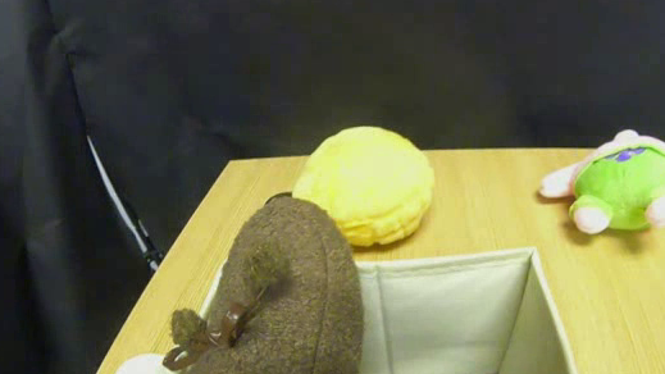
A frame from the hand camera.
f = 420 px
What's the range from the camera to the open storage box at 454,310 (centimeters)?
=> Approximately 25.4 centimeters
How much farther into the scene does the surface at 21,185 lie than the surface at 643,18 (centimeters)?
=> Approximately 16.8 centimeters
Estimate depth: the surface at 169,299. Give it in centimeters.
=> Approximately 48.4 centimeters
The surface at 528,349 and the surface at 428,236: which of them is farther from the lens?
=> The surface at 428,236
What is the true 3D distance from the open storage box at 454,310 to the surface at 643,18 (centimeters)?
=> Approximately 66.7 centimeters
